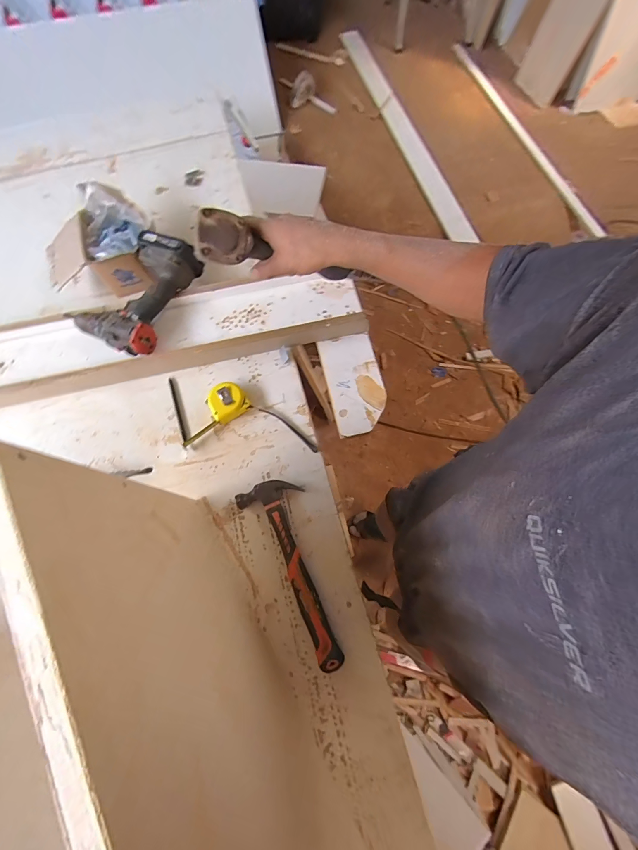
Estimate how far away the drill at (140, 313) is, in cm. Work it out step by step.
Edge pixels: (173, 237), (106, 344)
True size across the view: about 24.4 cm
Apparent size = sqrt((173 - 106)^2 + (344 - 237)^2) = 126 px
Focal length: about 330 px
Distance = focal length * true size / apparent size = 330 * 24.4 / 126 = 63.9 cm
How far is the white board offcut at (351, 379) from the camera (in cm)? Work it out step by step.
Edge pixels: (341, 337), (365, 434)
True size across the view: about 18.9 cm
Apparent size = sqrt((365 - 341)^2 + (434 - 337)^2) = 100 px
Distance = focal length * true size / apparent size = 330 * 18.9 / 100 = 62.4 cm
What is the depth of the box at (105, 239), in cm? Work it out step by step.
Edge pixels: (115, 187), (115, 296)
True size across the view: about 22.5 cm
Apparent size = 296 - 187 = 109 px
Distance = focal length * true size / apparent size = 330 * 22.5 / 109 = 68.1 cm
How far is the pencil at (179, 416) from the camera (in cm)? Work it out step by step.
Edge pixels: (169, 378), (185, 446)
True size across the view: about 13.1 cm
Apparent size = sqrt((185 - 169)^2 + (446 - 378)^2) = 70 px
Distance = focal length * true size / apparent size = 330 * 13.1 / 70 = 61.8 cm
